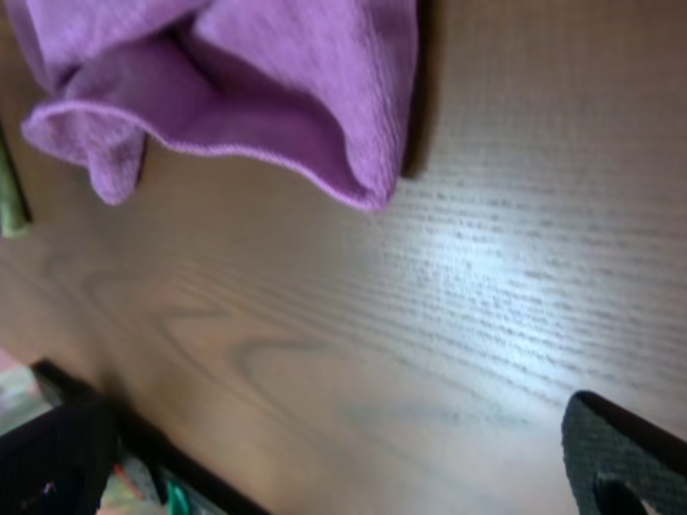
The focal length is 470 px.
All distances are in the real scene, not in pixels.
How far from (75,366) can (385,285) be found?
0.508m

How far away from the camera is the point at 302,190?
0.737 feet

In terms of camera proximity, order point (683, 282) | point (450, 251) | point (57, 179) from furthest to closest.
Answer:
point (57, 179) → point (450, 251) → point (683, 282)

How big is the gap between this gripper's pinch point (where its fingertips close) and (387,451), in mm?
188

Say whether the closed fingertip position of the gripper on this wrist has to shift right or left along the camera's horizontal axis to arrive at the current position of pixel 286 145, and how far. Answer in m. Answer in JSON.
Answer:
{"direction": "left", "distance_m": 0.020}

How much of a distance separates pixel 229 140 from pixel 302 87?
0.038 meters

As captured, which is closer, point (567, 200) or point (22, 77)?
point (567, 200)

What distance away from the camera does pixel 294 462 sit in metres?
0.334

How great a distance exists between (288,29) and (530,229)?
11.5 centimetres

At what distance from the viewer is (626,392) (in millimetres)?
170

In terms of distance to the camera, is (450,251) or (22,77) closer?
(450,251)

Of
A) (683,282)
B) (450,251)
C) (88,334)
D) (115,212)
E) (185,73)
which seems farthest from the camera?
(88,334)

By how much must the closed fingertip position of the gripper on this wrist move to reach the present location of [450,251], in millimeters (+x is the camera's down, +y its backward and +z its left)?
(-37, -95, -46)

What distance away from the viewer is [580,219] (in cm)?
15.6

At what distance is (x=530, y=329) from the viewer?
18.3 centimetres

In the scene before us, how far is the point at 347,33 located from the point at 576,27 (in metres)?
0.068

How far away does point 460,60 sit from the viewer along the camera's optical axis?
15.8cm

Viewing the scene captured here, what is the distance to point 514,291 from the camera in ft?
0.592

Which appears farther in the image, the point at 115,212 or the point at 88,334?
the point at 88,334

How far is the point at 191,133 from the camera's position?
0.646ft

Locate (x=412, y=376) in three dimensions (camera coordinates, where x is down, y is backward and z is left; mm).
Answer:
(59, -230, -34)

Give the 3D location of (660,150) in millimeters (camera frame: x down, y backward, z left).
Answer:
(-31, -136, -92)

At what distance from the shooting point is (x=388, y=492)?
0.279m

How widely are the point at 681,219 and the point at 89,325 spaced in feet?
1.649

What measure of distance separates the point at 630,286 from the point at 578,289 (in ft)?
0.052

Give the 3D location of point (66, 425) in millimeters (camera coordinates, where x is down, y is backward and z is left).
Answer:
(29, -78, 48)

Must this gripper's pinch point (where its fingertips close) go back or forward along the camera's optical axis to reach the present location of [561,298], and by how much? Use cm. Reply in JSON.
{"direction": "forward", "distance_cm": 7.5}
